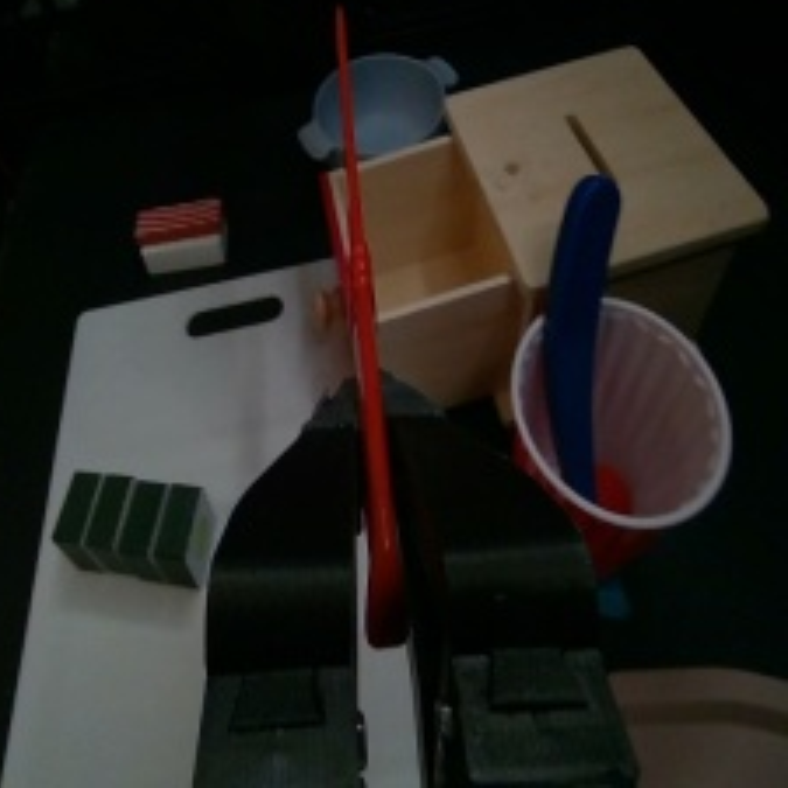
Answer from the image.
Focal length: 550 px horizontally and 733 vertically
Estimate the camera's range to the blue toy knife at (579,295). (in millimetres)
273 mm or so.
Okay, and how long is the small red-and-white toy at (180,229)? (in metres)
Looks like 0.080 m.
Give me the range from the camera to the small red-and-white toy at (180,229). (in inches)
I'd estimate 18.7 in.
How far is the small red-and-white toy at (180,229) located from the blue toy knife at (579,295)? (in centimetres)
The distance is about 33.4 cm.
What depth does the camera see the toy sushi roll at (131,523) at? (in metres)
0.334 m from the camera.
